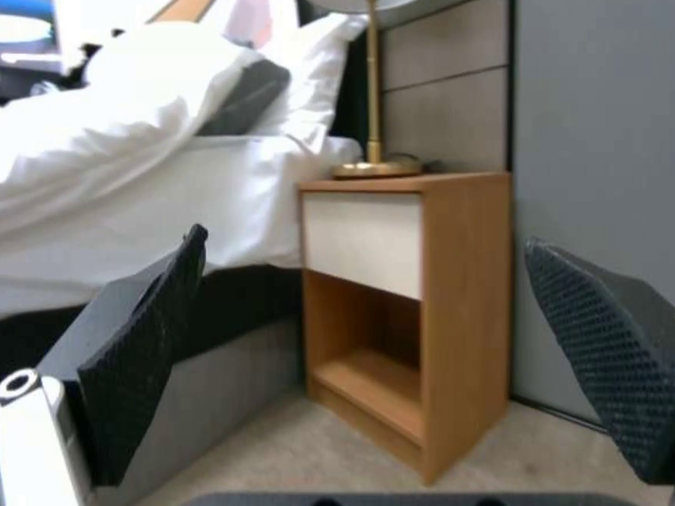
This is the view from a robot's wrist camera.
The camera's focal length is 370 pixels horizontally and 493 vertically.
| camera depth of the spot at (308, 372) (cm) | 96.2 |
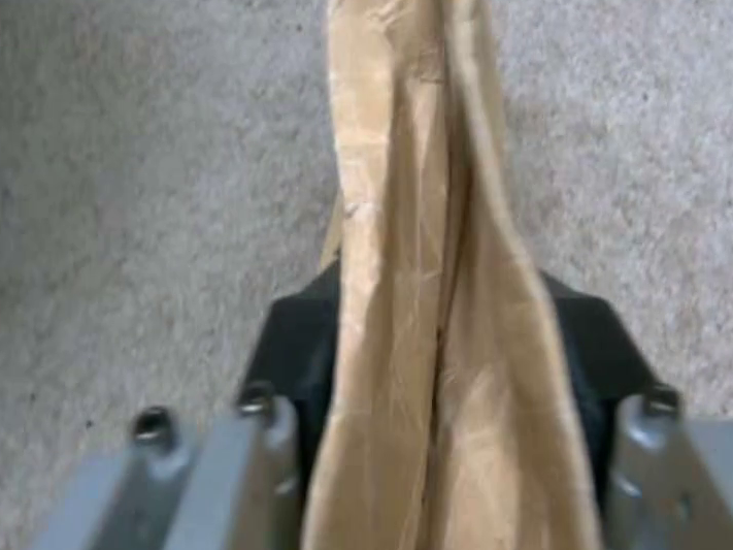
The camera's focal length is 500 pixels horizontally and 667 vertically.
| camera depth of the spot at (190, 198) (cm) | 16.0 |
